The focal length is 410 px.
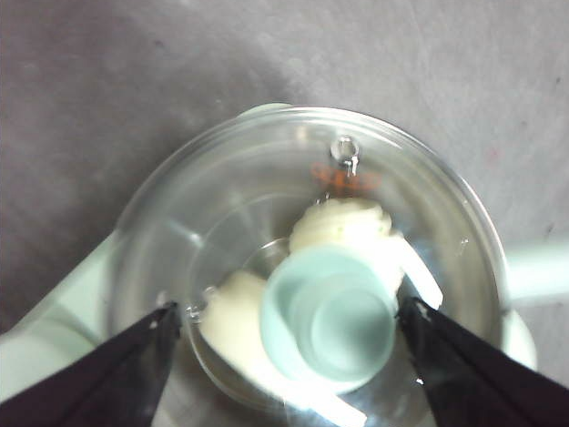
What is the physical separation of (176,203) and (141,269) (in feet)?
0.093

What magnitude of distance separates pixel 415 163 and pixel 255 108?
0.173m

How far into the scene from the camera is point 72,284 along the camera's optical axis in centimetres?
22.8

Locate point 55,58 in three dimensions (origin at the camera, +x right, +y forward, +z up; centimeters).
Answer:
(-15.8, 29.1, 10.7)

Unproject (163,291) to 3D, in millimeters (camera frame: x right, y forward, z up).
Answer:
(-50, 171, -32)

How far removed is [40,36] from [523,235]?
1.280 ft

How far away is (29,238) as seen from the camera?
28.0 cm

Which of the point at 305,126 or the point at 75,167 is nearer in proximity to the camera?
the point at 305,126

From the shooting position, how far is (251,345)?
17.2 cm

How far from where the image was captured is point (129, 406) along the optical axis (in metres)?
0.094

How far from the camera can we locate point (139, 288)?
6.33 inches

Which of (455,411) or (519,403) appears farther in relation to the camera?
(455,411)

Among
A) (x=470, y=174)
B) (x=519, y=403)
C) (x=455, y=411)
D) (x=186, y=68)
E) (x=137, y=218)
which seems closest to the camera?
(x=519, y=403)

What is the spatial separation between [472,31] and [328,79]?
132 millimetres

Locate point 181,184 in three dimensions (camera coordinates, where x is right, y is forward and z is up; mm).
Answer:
(-39, 159, 11)

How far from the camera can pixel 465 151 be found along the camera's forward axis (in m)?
0.331

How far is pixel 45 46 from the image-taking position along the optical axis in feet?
0.952

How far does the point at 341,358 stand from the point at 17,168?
0.869 feet

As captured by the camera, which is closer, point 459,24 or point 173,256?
point 173,256

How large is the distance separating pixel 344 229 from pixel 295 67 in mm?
180

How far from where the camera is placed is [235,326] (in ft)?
0.572

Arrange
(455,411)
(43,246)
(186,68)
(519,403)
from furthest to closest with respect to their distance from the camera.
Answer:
(186,68)
(43,246)
(455,411)
(519,403)

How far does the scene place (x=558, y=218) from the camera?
0.338m
